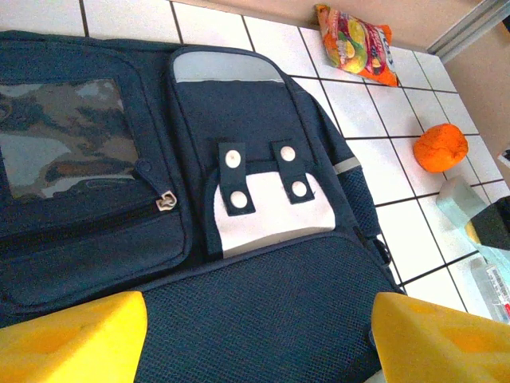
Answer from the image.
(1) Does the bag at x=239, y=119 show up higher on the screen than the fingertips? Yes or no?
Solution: Yes
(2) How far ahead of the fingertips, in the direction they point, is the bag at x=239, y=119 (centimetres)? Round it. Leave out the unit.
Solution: 20
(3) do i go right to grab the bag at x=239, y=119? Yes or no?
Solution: No
